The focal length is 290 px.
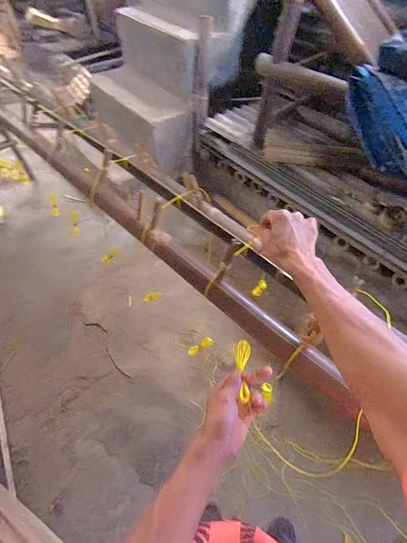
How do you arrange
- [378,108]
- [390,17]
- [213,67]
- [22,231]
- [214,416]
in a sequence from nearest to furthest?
[214,416], [378,108], [390,17], [213,67], [22,231]

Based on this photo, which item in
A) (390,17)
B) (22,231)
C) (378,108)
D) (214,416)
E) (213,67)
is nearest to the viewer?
(214,416)

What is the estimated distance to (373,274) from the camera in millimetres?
1275

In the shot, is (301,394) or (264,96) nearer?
(301,394)

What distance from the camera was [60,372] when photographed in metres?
1.299

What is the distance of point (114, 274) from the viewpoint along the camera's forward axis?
61.83 inches

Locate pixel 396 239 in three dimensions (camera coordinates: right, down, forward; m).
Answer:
(0.788, -0.130, 1.188)

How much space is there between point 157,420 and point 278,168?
1.319 m

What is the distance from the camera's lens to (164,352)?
1.353 meters

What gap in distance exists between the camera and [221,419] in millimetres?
367

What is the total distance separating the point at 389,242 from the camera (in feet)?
3.968

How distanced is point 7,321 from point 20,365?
274 mm

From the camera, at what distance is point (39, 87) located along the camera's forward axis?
97.0 cm

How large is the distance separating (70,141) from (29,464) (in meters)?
1.131

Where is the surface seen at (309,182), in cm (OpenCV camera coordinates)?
(51.7, -43.7, 142.0)

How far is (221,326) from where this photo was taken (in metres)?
1.372

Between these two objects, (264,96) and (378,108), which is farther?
(264,96)

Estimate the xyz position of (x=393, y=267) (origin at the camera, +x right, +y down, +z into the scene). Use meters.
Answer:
(0.815, -0.019, 1.244)

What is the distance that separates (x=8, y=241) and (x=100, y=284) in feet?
2.254

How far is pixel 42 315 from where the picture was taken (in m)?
1.471

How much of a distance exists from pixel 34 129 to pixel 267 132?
104.4cm

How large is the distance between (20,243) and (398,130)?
1928mm
